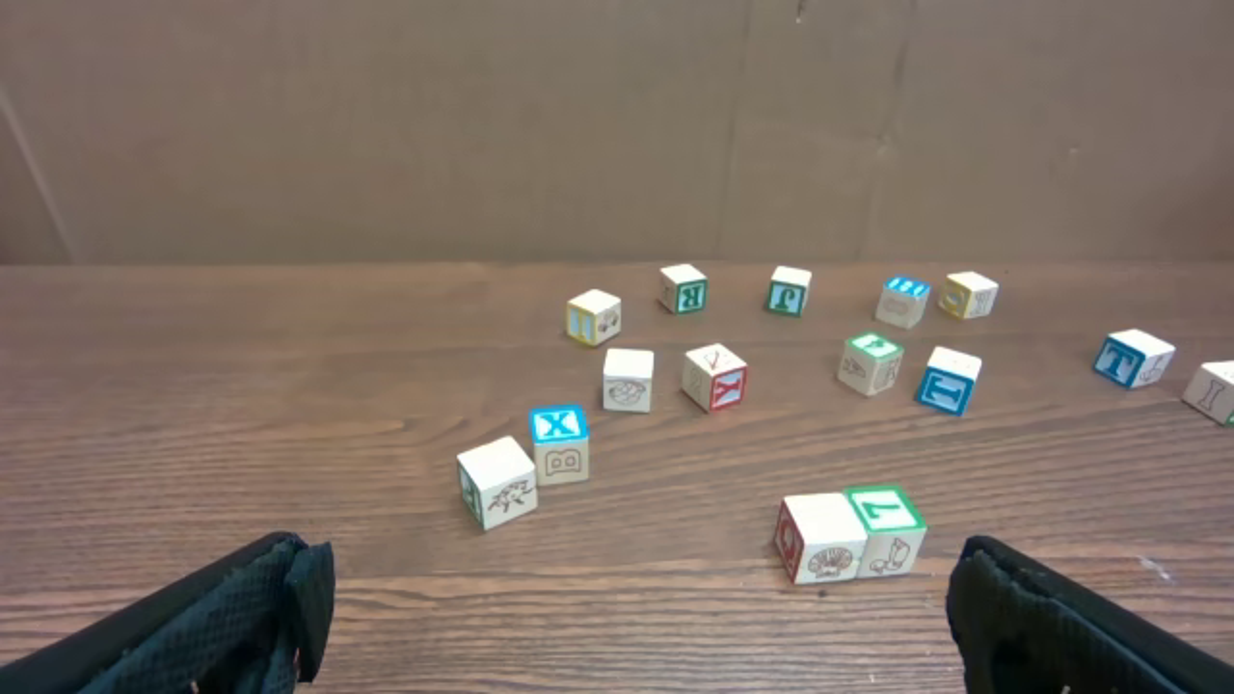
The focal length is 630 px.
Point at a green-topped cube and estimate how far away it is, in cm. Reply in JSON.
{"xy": [887, 525], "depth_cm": 28.8}
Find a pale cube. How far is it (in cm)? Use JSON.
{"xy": [820, 536], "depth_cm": 28.1}
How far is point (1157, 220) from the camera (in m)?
0.640
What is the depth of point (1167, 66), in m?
0.562
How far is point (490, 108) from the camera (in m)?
0.552
